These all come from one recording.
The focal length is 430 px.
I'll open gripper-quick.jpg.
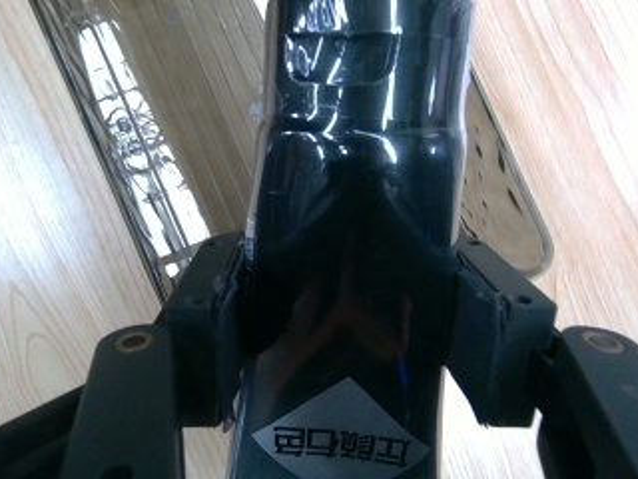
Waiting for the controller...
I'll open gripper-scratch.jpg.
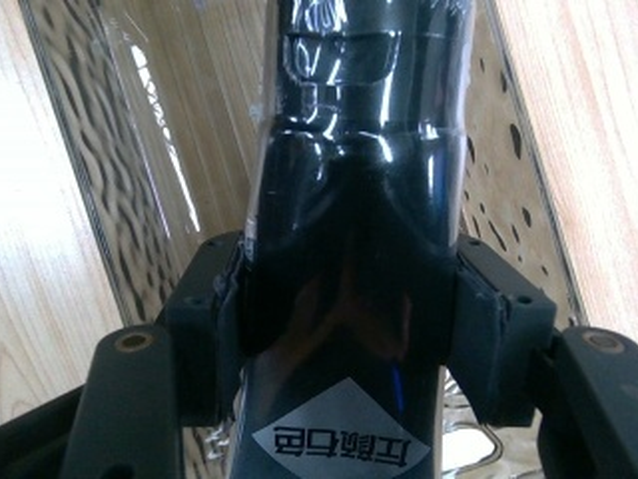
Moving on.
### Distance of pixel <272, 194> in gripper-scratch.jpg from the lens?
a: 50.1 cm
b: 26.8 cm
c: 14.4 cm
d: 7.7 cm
d: 7.7 cm

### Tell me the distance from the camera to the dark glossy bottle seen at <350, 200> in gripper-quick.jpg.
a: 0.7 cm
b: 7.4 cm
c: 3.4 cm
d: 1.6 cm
b: 7.4 cm

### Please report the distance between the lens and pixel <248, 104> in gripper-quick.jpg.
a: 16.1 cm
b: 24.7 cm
b: 24.7 cm

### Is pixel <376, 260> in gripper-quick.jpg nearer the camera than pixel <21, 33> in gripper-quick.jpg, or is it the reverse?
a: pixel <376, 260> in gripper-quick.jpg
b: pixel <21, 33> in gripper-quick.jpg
a: pixel <376, 260> in gripper-quick.jpg

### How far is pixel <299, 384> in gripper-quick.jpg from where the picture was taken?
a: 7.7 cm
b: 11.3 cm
a: 7.7 cm

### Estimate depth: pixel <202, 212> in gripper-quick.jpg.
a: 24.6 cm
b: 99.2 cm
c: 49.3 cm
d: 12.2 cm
a: 24.6 cm

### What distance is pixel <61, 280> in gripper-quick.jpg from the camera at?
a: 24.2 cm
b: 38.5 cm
a: 24.2 cm

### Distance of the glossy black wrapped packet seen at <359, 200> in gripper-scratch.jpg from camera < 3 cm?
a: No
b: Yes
a: No

